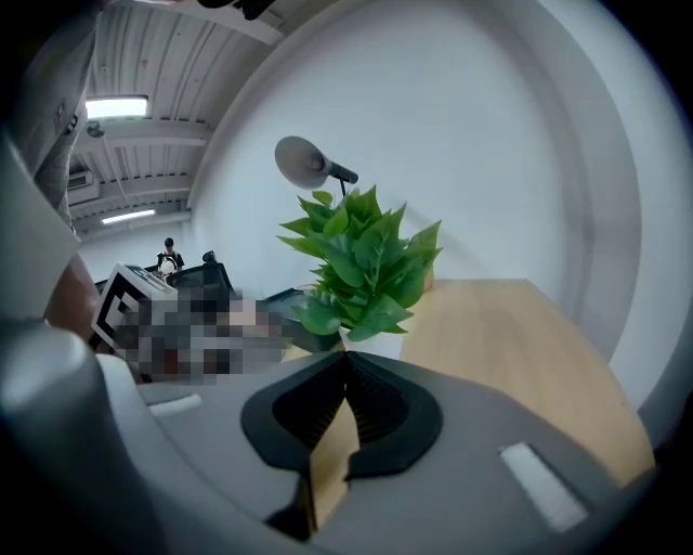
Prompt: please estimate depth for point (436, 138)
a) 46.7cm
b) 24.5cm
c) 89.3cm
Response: a

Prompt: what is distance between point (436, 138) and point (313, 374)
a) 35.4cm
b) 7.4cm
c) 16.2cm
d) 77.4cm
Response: d

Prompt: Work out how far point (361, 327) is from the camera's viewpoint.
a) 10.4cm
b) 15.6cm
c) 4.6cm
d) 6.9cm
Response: b

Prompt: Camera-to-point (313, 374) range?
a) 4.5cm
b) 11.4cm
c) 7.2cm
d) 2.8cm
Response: c

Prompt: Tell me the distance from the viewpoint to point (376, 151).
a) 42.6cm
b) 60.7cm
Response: b

